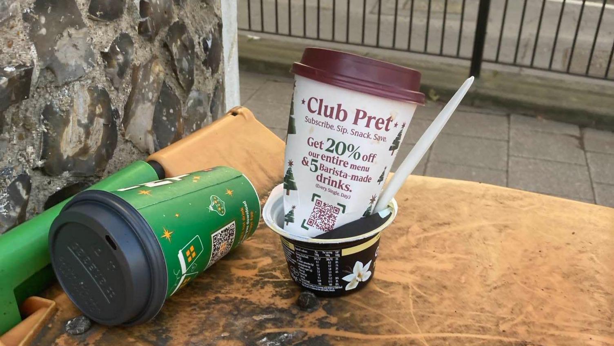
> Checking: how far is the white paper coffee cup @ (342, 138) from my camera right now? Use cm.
54.5
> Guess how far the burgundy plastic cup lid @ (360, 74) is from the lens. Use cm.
52.7
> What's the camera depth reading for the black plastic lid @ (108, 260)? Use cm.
54.2
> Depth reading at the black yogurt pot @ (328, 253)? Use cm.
57.6
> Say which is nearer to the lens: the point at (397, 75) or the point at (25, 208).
point at (397, 75)
